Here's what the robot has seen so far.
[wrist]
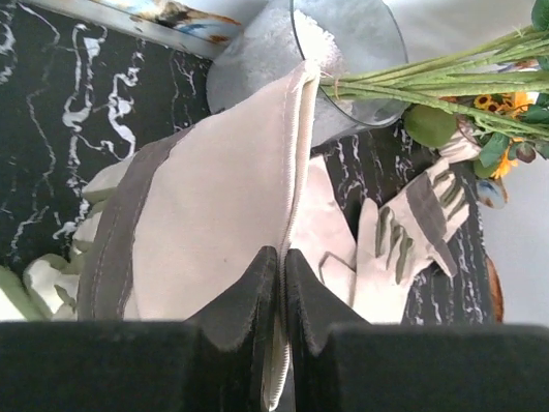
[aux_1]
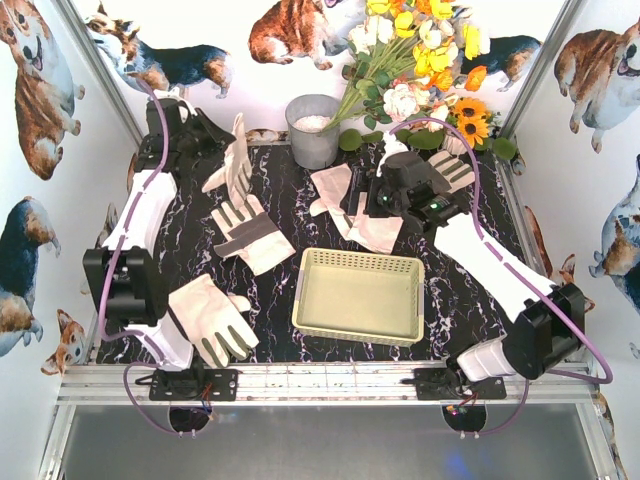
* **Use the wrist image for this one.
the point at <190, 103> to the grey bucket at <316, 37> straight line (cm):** 15.9
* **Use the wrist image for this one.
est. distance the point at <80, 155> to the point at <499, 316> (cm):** 86.8
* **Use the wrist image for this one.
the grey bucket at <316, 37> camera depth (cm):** 45.4
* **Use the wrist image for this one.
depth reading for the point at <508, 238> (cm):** 85.4
